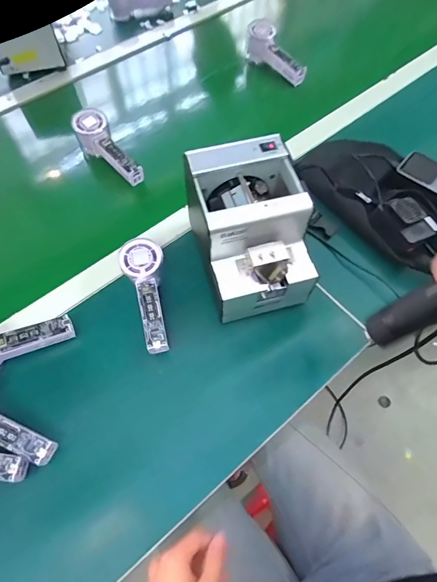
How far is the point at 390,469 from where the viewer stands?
121.4cm

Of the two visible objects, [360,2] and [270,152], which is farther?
[360,2]

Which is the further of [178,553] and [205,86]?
[205,86]

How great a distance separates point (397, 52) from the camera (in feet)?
4.934

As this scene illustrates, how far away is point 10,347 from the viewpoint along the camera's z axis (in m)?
0.455

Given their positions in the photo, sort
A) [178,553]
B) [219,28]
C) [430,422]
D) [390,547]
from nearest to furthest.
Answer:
[178,553], [390,547], [430,422], [219,28]

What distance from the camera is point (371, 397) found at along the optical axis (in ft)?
4.057

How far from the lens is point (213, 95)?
1657 millimetres

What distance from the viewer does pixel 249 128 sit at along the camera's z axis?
174.3cm

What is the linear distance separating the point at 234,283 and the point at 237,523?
0.374 metres

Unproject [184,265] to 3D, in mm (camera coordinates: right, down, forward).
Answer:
(-52, -39, 572)

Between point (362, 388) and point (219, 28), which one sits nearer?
point (362, 388)

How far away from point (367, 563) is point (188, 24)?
3.712 feet

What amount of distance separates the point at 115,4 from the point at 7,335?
32.79 inches

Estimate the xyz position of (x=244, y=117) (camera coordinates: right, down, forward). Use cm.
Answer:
(12.0, -79.8, 170.3)

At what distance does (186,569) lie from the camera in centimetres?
37.1

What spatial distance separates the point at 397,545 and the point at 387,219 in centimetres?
46.1

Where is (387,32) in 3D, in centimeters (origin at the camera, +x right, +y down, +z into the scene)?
(67.7, -103.8, 148.9)

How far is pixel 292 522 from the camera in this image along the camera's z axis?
567mm

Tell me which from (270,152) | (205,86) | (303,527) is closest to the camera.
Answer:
(270,152)

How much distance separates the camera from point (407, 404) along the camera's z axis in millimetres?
1192

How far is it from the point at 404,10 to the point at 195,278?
4.800ft

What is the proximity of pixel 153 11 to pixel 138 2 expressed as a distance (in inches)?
1.53
